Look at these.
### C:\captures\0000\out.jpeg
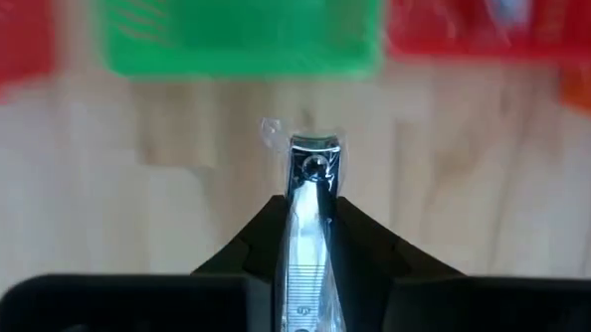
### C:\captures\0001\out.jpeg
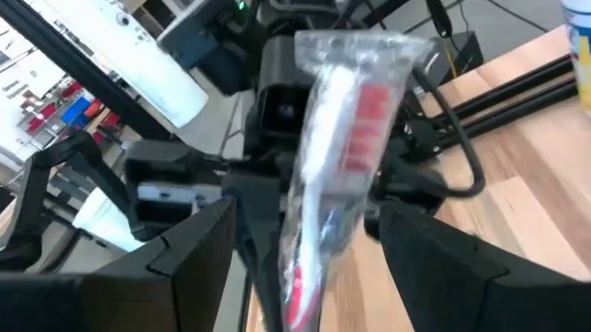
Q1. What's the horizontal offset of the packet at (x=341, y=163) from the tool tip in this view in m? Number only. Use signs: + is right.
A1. 0.010

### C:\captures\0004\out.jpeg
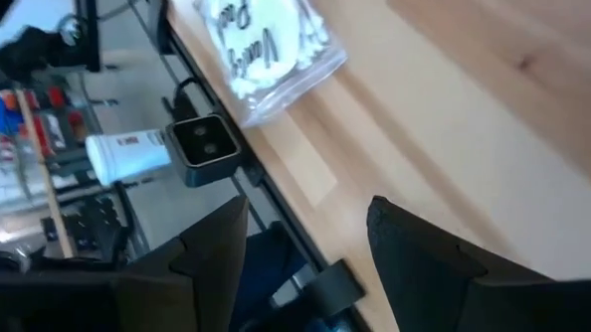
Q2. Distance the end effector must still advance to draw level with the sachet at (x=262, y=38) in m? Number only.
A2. 0.113

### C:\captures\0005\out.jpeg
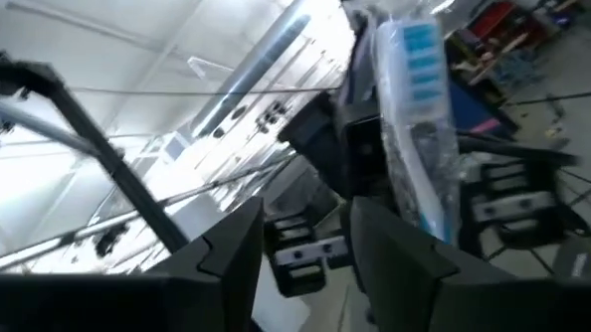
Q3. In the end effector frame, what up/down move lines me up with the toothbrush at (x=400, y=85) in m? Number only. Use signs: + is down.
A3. -0.039

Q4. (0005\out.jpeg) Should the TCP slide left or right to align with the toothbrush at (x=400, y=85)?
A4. right

